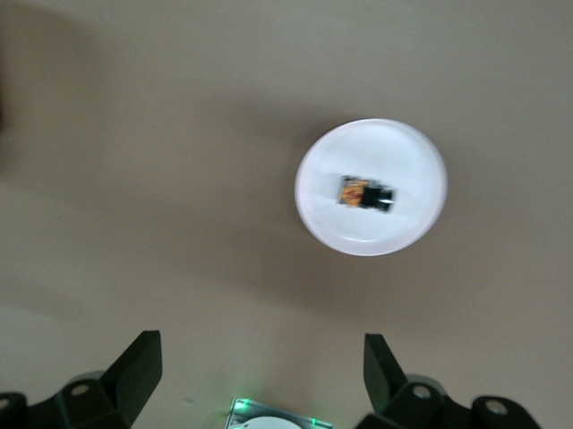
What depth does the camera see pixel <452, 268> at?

It's roughly 0.492 metres from the lens.

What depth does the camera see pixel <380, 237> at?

It's roughly 0.480 metres from the lens.

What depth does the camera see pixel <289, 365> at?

It's roughly 0.602 metres from the lens.

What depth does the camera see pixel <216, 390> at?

It's roughly 0.650 metres from the lens.

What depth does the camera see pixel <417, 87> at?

It's roughly 0.407 metres from the lens.

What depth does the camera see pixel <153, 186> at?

It's roughly 0.502 metres from the lens.

